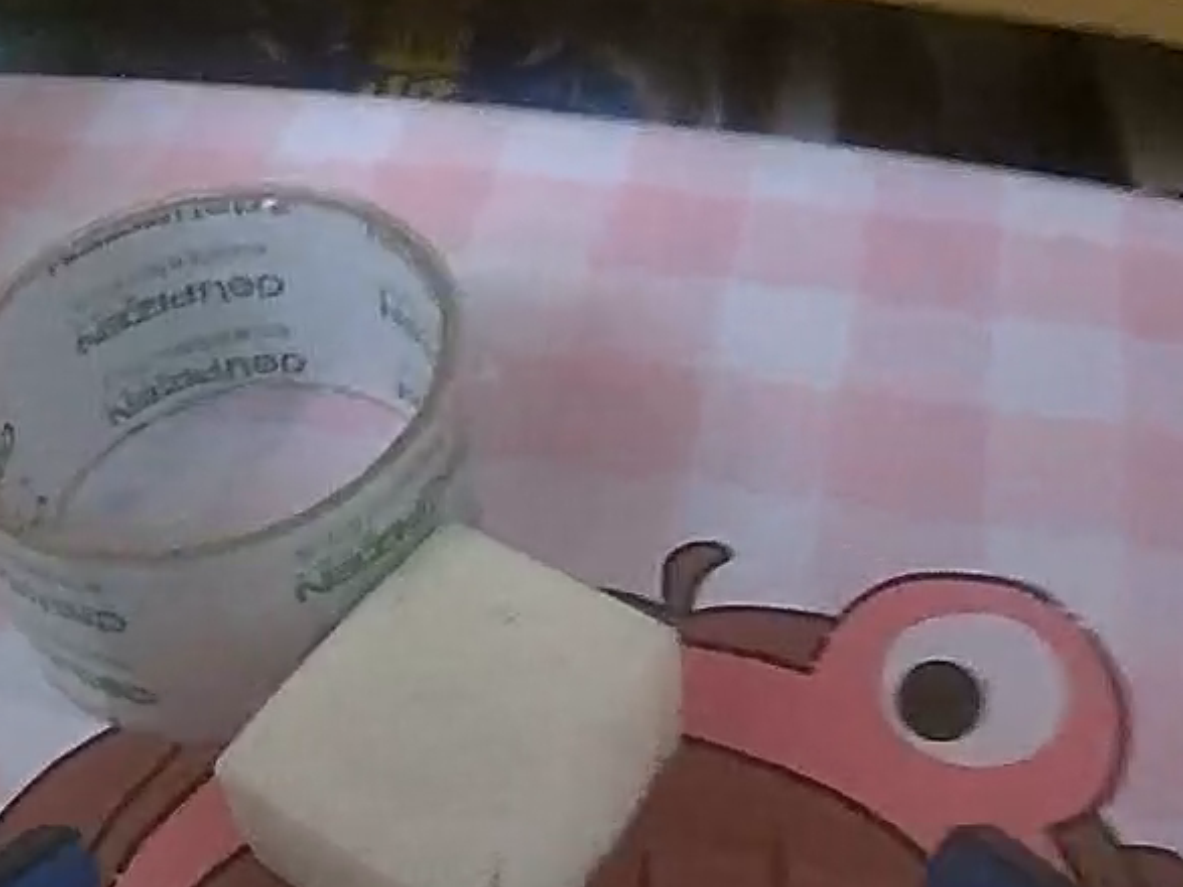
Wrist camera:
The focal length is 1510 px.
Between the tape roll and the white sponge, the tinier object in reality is the white sponge.
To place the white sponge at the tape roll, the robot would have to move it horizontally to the left in the image.
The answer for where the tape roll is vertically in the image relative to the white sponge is up.
